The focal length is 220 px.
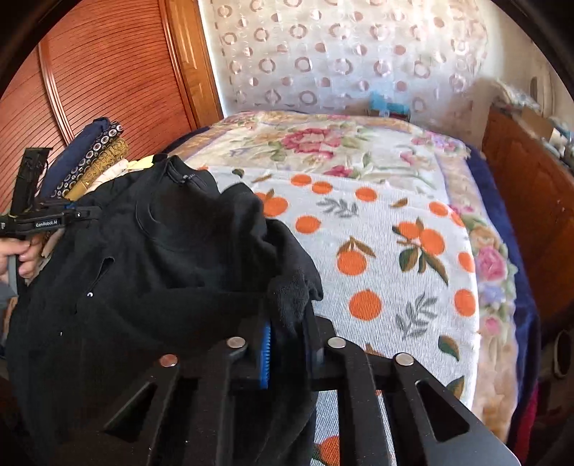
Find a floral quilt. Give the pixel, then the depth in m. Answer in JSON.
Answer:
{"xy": [322, 143], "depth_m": 0.819}

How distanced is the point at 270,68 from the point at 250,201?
6.388 feet

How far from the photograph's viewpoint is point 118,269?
15.2 cm

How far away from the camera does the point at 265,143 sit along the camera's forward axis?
34.88 inches

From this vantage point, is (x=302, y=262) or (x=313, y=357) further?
(x=302, y=262)

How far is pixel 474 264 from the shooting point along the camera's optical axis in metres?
0.120

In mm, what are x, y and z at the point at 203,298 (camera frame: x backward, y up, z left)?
(-117, -32, 47)

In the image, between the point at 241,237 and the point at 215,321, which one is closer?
the point at 215,321

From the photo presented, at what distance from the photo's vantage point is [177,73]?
0.813 meters

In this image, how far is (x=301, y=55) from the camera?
4.174ft

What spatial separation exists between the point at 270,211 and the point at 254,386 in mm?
140

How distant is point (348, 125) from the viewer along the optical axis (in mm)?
923

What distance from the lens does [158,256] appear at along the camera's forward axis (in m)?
0.150

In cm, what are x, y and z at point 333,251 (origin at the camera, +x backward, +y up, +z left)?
(-14.7, -0.5, -3.2)

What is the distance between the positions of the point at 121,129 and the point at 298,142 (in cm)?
69.8

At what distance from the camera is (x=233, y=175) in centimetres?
22.6

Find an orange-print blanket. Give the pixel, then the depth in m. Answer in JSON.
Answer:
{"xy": [395, 257], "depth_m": 0.137}

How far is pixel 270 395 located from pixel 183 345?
5.5 cm
